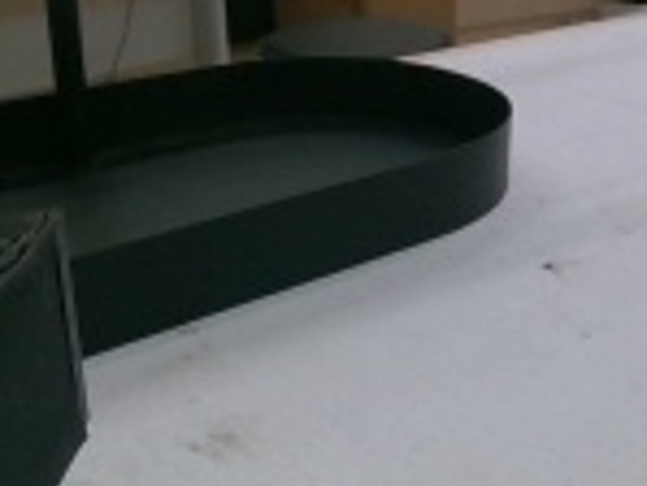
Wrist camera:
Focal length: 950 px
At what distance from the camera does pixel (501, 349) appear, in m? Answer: 0.256 meters.
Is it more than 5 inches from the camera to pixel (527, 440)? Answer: Yes.
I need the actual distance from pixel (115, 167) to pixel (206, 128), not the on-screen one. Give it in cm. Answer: 4.8 centimeters.
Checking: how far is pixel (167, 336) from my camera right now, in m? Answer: 0.272 meters.
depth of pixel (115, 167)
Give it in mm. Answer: 399 millimeters.
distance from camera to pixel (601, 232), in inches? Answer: 12.7 inches.
